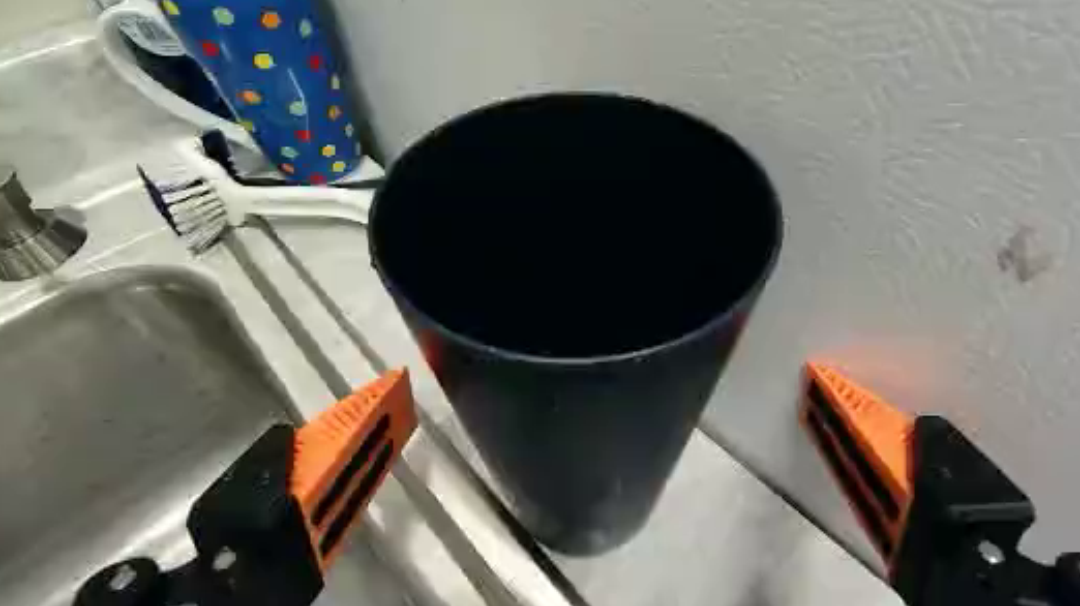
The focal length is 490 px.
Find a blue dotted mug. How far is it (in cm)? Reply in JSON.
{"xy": [236, 7], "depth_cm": 26.9}
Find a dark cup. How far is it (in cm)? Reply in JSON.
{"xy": [576, 247], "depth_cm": 16.6}
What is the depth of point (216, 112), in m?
0.356
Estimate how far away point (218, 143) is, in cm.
33.4
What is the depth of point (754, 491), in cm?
22.6
